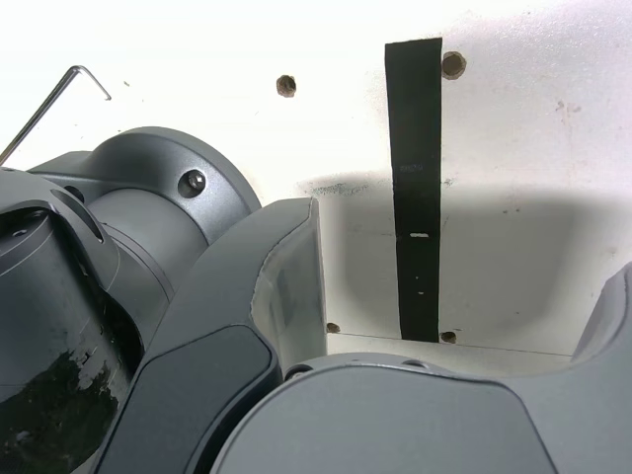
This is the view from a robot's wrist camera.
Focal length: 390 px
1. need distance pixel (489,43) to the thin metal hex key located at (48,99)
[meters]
0.202 meters
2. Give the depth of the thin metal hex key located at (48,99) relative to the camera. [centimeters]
19.1 centimeters
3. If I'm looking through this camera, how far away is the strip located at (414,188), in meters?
0.166 meters
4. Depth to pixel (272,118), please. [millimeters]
166 millimeters
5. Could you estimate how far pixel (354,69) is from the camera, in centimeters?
14.7 centimeters
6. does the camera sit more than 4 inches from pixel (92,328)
yes
